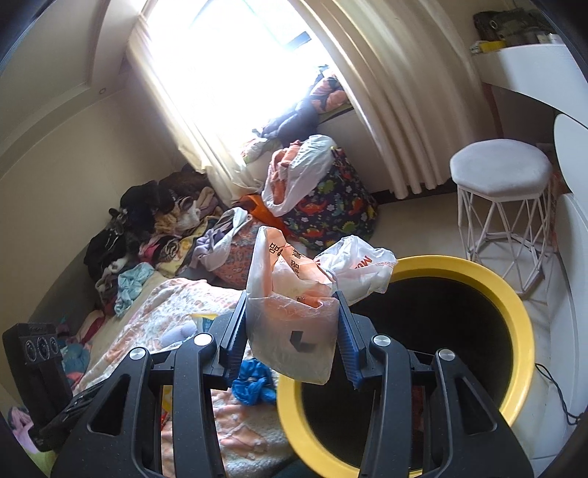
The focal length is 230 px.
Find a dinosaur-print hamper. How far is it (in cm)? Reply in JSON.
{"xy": [340, 208], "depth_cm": 109.8}
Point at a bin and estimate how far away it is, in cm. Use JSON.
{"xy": [437, 301], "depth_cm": 24.2}
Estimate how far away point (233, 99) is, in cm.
169.6
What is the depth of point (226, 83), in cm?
164.3
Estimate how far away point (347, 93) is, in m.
0.912
